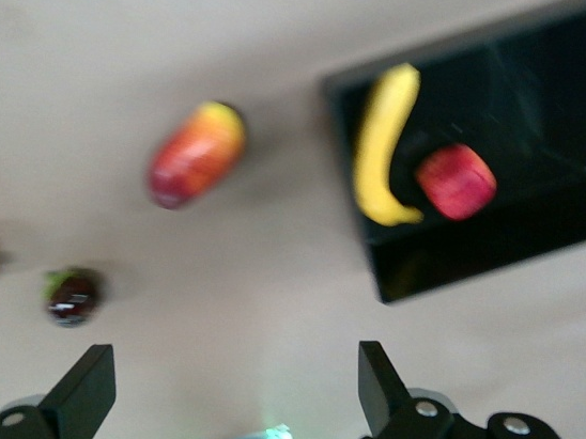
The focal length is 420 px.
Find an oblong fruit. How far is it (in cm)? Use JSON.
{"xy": [197, 154], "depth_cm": 39.6}
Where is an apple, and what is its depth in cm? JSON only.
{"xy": [457, 181], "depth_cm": 44.7}
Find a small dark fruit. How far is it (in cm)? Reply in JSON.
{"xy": [73, 296], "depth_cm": 45.2}
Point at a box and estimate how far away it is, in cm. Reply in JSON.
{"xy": [488, 249], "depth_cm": 46.0}
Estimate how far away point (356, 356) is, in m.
0.61
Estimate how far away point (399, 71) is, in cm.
39.6
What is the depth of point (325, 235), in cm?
51.6
